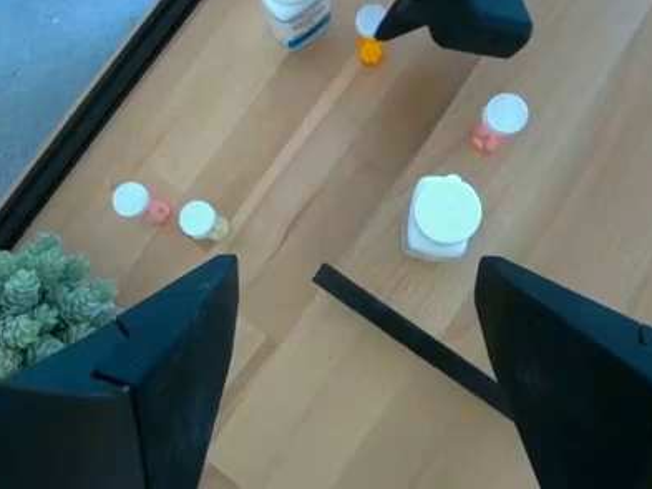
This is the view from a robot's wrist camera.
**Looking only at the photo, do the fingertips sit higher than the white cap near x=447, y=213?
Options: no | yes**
no

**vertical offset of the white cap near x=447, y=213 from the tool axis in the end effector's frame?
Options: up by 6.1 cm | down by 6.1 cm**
down by 6.1 cm

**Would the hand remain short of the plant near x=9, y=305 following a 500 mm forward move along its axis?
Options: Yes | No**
No

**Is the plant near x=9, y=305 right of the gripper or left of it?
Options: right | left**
left

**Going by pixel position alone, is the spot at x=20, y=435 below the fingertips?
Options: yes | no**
yes

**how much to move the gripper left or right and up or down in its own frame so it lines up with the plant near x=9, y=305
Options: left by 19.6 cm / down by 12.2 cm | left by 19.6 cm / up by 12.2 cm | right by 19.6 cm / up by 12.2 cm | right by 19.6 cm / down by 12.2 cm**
left by 19.6 cm / down by 12.2 cm

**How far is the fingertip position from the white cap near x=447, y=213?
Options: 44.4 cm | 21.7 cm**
21.7 cm

